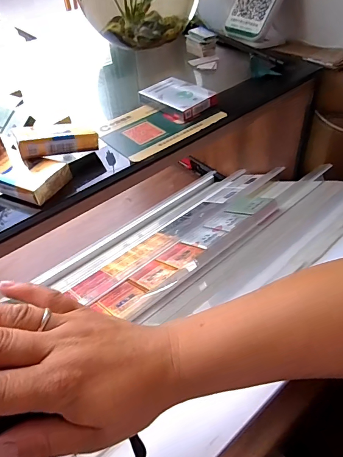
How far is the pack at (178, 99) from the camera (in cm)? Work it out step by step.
Edges: (139, 91), (217, 101)
Real size ≈ 11.2 cm
Apparent size = √((217 - 139)² + (101 - 91)²) = 79 px
Focal length ≈ 360 px
Distance from the camera = focal length × real size / apparent size = 360 × 11.2 / 79 = 51.0 cm
